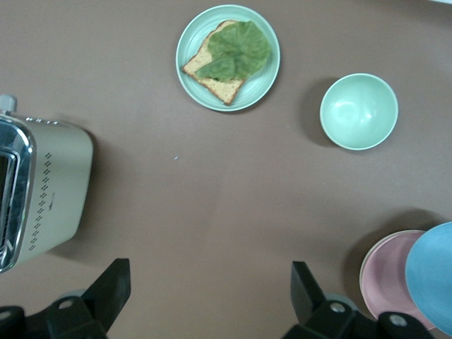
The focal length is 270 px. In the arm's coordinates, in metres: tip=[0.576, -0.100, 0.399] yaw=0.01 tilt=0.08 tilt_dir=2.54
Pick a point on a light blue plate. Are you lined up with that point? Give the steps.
Light blue plate: pixel (258, 85)
Going straight down, the gripper lands at: (236, 194)
Error right in the picture ≈ 0.048 m
Error up in the picture ≈ 0.216 m
Picture right, in the arm's axes = (cos(yaw), sin(yaw)) = (cos(0.01), sin(0.01)) = (1.000, 0.010)
Picture up, in the arm's axes = (-sin(yaw), cos(yaw)) = (-0.010, 1.000)
Move = error right · picture right + error up · picture up = 0.048 · (1.000, 0.010) + 0.216 · (-0.010, 1.000) = (0.046, 0.216) m
Goal = tip + move = (0.576, -0.100) + (0.046, 0.216) = (0.622, 0.116) m
Distance to move = √(0.046² + 0.216²) = 0.221 m
Lined up (within 0.02 m)? 0.221 ≥ 0.02, so no
